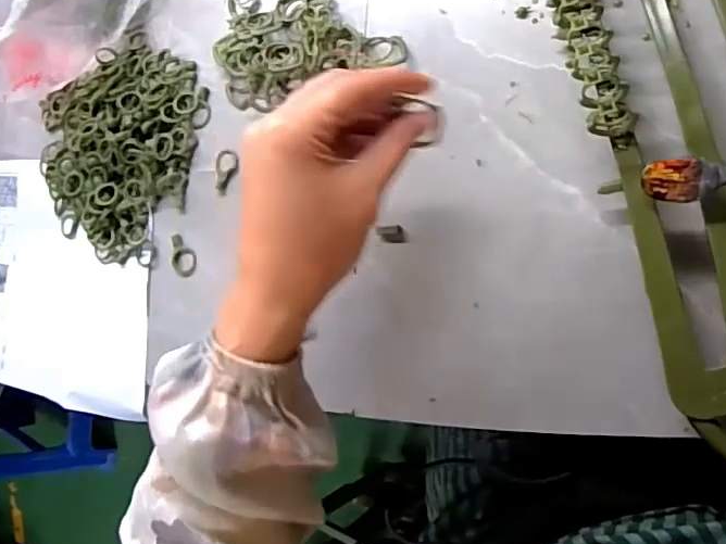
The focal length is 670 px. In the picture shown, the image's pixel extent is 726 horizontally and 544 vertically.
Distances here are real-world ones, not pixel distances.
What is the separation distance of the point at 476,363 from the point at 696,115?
7.63 inches

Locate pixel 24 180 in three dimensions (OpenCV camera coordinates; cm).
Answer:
(-32.6, -7.9, 57.6)

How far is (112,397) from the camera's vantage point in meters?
0.507

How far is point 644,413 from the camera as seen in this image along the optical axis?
36.8cm

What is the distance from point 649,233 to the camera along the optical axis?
0.329 metres

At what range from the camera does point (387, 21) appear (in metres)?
0.425

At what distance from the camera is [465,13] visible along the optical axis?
400mm

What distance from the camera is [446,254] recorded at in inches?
16.01

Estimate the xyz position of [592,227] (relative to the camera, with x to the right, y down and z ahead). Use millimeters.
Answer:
(132, -25, 371)

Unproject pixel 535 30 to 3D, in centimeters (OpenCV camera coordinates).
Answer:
(10.3, -14.9, 38.3)

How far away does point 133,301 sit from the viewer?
0.513 metres

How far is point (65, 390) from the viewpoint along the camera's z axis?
528mm

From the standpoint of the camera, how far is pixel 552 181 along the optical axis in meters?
0.381
